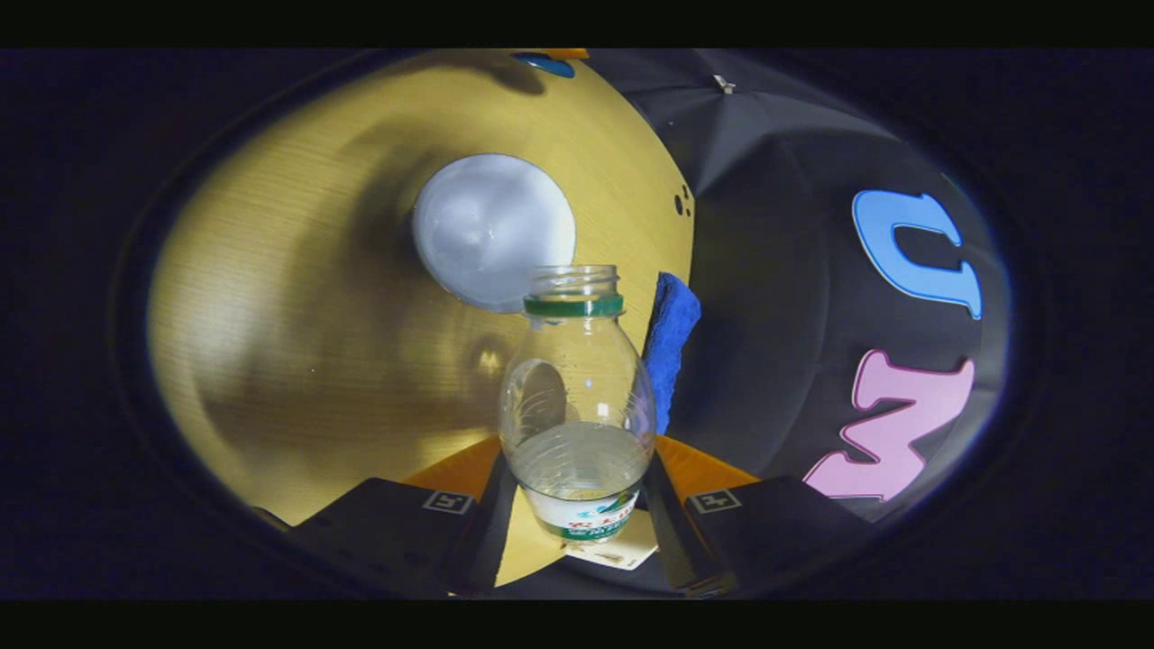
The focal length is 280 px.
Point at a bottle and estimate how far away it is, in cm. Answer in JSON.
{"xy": [579, 415], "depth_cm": 9.3}
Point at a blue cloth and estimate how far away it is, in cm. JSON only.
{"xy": [674, 316], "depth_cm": 37.1}
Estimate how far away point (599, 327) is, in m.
0.095
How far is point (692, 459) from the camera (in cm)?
10.6
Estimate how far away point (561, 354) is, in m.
0.092
